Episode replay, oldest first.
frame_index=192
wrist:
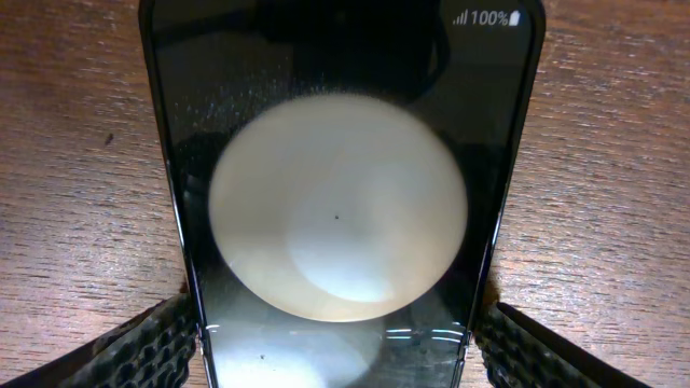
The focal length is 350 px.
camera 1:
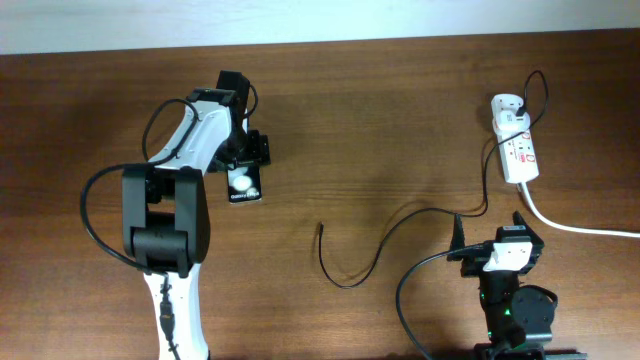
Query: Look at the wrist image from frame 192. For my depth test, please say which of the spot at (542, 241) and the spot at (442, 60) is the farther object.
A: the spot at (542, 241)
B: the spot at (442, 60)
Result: A
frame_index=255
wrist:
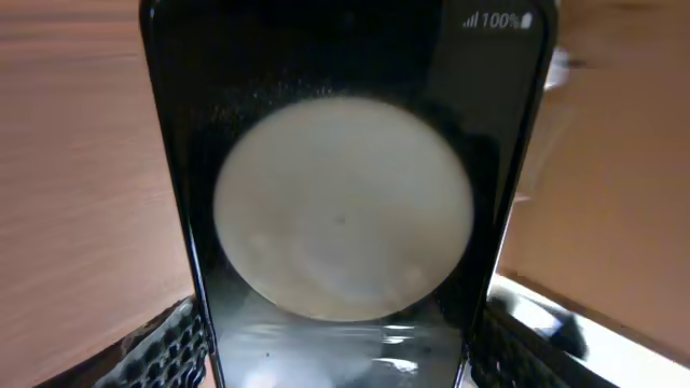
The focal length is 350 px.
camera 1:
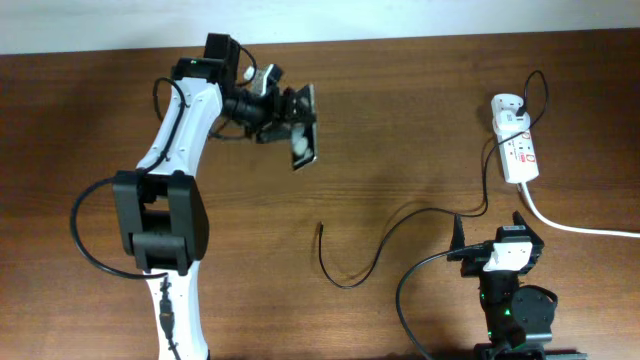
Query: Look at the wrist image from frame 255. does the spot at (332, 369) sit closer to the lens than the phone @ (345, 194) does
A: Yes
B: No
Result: B
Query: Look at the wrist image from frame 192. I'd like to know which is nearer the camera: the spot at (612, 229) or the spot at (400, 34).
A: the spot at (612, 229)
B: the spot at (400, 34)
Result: B
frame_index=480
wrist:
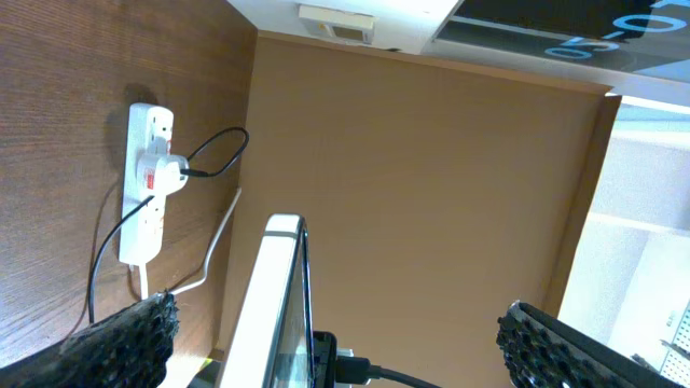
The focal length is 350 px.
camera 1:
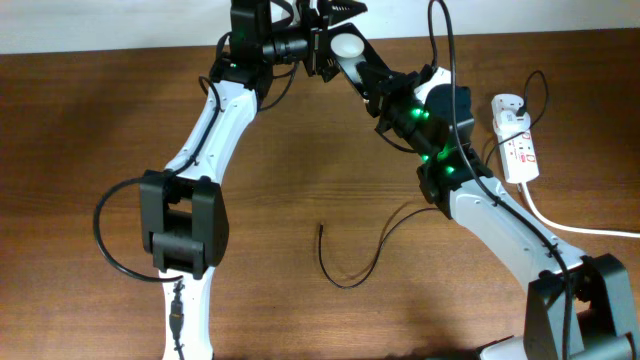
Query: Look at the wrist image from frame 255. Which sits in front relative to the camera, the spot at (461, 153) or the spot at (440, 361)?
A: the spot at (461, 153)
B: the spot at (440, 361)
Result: A
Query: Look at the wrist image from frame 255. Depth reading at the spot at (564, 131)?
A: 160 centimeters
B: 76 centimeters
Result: B
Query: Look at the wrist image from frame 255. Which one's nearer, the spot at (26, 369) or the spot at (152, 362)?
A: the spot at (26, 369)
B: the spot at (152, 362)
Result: B
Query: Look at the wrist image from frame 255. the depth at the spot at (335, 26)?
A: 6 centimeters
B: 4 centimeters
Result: A
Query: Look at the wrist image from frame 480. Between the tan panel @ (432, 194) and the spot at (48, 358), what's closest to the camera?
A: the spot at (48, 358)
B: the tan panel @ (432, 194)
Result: A
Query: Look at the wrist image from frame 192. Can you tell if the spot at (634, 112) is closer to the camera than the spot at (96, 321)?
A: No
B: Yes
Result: B
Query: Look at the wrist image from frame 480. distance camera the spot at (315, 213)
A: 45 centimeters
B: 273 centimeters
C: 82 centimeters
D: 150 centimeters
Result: C
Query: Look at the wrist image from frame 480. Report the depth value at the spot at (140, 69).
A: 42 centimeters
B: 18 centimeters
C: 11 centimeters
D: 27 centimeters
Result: A
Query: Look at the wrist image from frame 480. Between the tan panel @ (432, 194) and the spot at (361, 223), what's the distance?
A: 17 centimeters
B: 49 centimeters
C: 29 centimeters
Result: A
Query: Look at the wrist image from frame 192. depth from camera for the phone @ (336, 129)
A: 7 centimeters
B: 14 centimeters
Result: A
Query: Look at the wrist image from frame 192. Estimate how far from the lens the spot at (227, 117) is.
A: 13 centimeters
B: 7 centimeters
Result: B
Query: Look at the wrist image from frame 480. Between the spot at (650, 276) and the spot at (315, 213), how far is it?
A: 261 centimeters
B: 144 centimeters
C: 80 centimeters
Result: A
